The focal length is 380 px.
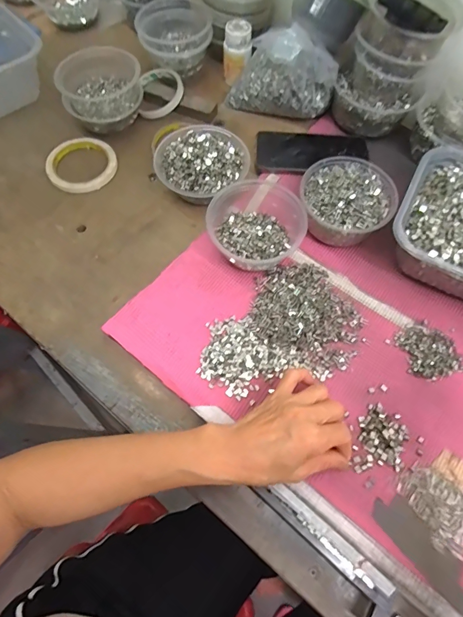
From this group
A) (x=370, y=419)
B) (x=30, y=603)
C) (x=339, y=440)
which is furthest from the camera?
(x=30, y=603)

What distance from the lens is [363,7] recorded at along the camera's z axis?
0.497 m

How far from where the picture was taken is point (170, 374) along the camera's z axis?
42.3 cm

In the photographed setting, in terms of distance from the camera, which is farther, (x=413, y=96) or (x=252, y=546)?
(x=413, y=96)

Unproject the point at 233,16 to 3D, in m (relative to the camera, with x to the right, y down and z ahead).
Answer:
(0.003, -0.453, 0.591)

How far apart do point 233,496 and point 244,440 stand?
0.086 meters

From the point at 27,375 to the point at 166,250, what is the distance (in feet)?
2.708

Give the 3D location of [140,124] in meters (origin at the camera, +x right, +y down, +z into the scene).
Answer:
(-0.140, -0.282, 0.586)

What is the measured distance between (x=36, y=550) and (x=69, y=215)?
0.784 m

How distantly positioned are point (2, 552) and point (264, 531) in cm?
22.6

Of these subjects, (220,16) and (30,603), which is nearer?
(30,603)

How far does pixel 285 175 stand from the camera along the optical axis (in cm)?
54.4

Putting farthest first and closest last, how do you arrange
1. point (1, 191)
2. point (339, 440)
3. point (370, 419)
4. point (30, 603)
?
1. point (1, 191)
2. point (30, 603)
3. point (370, 419)
4. point (339, 440)

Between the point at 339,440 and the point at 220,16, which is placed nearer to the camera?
the point at 339,440

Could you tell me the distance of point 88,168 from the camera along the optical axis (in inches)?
22.08

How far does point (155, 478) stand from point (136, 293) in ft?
0.716

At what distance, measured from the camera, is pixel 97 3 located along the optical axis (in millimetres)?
671

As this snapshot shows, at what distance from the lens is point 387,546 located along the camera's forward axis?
0.355m

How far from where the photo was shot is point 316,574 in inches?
14.04

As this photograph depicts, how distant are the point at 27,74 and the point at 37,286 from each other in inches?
13.95

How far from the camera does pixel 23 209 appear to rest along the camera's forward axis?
1.726ft

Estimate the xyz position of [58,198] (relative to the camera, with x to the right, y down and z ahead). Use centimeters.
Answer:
(-24.5, -15.6, 54.1)

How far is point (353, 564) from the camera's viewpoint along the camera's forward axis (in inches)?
13.07
